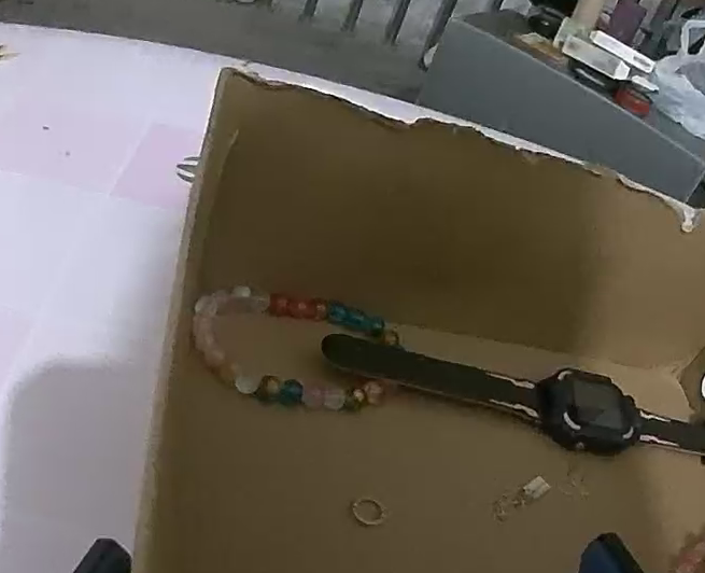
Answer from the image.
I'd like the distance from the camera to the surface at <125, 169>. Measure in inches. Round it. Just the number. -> 14
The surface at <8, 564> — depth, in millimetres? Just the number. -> 183
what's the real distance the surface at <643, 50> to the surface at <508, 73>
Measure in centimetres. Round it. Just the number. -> 35
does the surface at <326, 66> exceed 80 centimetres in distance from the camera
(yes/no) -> Yes.
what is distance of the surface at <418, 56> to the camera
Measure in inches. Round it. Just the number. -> 86
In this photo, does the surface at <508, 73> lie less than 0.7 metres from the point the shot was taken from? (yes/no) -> No.
